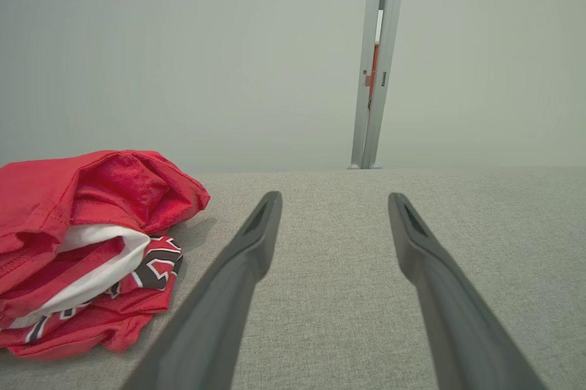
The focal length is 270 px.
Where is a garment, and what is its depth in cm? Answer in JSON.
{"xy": [61, 238], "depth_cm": 15.4}
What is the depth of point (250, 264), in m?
0.076
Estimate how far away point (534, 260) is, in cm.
28.4
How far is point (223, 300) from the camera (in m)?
0.063
